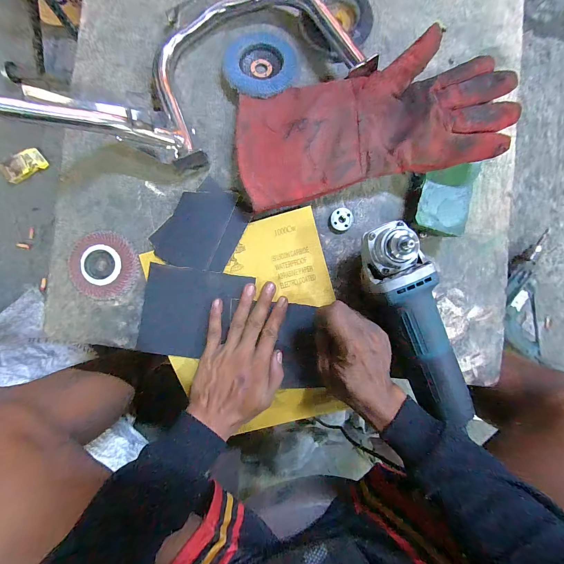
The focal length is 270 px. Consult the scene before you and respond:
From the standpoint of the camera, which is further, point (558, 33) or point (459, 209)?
point (558, 33)

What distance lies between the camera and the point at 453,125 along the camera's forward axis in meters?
0.313

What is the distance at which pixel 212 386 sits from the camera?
0.319 m

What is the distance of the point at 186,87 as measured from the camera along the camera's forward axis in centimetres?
36.0

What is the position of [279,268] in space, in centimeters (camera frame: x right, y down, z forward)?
(-0.4, -1.8, 35.5)

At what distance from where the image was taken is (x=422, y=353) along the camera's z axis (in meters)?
0.298

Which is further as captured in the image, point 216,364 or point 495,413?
point 495,413

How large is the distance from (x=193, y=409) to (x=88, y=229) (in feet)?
0.855

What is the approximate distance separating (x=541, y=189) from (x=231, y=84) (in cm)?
101.7

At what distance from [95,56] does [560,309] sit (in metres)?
1.261

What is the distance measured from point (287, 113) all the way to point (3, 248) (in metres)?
0.950

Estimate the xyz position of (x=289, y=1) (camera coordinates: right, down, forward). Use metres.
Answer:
(0.009, -0.340, 0.328)

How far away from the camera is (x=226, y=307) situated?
35.1 centimetres

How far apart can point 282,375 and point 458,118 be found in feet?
1.206

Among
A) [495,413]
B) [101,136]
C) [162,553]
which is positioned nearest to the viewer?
[162,553]

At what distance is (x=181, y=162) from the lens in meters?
0.331

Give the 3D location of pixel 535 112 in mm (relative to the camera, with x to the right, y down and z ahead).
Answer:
(807, -540, 864)

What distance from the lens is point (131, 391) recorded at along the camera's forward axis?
0.460 meters

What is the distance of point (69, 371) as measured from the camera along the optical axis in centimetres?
42.5

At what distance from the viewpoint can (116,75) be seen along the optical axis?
36.6 centimetres

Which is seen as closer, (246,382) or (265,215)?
(246,382)

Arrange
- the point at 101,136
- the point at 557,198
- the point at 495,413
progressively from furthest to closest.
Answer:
the point at 557,198, the point at 495,413, the point at 101,136

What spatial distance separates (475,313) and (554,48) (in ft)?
3.830
